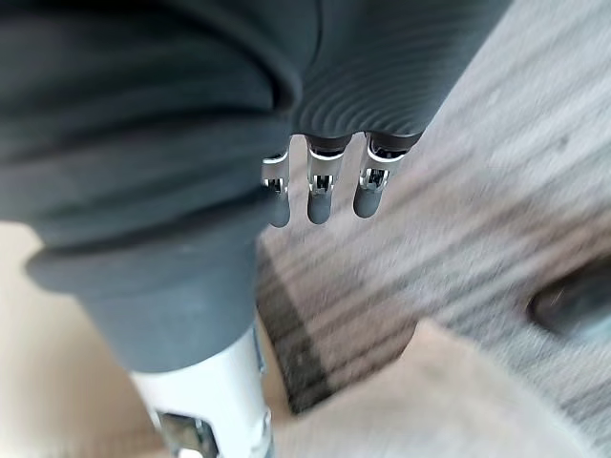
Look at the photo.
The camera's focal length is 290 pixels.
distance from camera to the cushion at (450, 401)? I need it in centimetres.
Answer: Somewhere near 29.3 centimetres.
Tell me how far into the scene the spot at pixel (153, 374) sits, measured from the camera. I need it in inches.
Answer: I'd estimate 2.4 inches.
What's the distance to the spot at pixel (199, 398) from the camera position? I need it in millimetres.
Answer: I'd estimate 65 millimetres.
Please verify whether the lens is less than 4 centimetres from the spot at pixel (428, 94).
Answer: no
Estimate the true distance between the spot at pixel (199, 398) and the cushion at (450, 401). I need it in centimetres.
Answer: Straight line: 31.5 centimetres.
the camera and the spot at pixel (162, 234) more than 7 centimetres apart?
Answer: no
